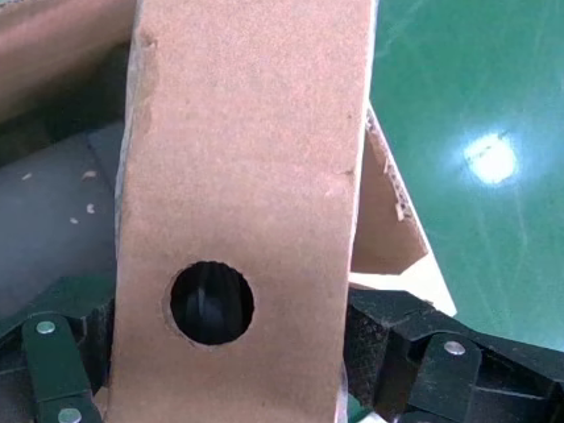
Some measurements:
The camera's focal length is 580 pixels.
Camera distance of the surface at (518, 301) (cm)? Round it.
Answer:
about 80 cm
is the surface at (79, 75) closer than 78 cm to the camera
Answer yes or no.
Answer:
yes
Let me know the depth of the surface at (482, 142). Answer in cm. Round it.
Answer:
about 77 cm
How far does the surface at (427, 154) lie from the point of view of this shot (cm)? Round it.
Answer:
about 73 cm
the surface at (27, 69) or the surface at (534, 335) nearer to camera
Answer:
the surface at (27, 69)
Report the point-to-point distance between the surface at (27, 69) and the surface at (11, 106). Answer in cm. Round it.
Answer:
about 10 cm
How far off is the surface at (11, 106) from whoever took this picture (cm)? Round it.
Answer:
about 49 cm
